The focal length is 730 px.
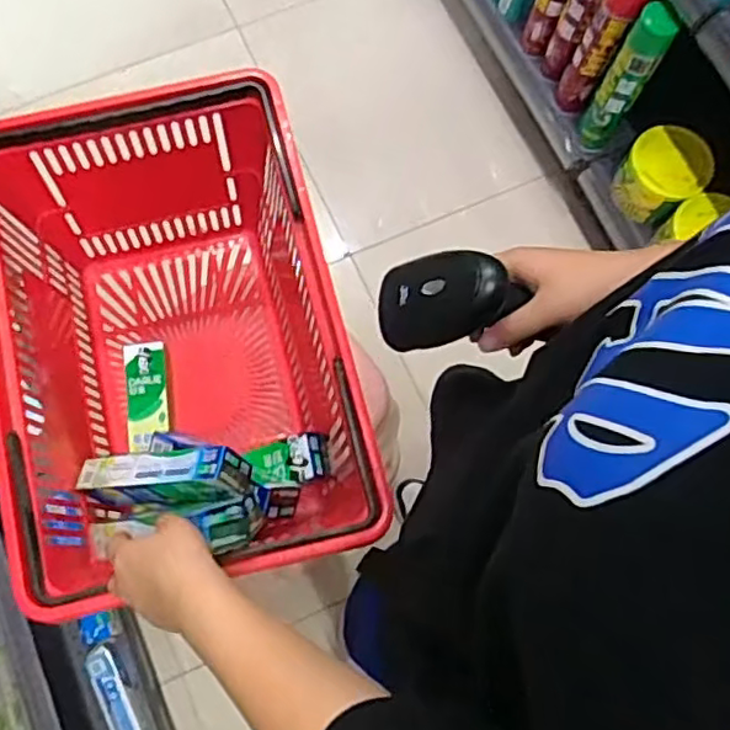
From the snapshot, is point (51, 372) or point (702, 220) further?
point (702, 220)

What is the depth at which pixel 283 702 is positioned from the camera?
0.404 meters

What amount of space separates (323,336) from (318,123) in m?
1.345

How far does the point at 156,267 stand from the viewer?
915mm

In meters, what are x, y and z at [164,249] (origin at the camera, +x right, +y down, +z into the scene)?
(-0.255, -0.147, 0.908)

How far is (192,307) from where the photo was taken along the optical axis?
914 mm

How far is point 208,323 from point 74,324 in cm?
16.2

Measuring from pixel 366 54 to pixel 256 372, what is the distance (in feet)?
3.800

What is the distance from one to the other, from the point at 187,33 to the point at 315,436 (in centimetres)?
149.3

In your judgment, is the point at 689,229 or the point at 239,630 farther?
the point at 689,229

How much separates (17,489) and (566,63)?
1.191 metres

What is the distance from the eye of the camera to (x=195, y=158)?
78.6cm

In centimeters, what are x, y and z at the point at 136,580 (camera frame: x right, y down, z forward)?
(-15.8, 14.8, 49.0)

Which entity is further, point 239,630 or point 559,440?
point 239,630

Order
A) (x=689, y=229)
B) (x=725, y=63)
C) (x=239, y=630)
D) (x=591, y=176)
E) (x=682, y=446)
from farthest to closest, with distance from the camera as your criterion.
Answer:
(x=591, y=176)
(x=689, y=229)
(x=725, y=63)
(x=239, y=630)
(x=682, y=446)

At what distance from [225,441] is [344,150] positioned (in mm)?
1279

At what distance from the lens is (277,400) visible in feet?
2.901

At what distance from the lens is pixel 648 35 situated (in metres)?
1.133

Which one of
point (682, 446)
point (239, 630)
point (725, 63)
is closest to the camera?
point (682, 446)

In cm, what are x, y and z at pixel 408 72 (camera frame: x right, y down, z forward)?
(10.1, -72.6, 183.5)

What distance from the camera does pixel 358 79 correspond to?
71.42 inches

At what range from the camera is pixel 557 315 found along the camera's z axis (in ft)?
1.591

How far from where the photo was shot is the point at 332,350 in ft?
2.186
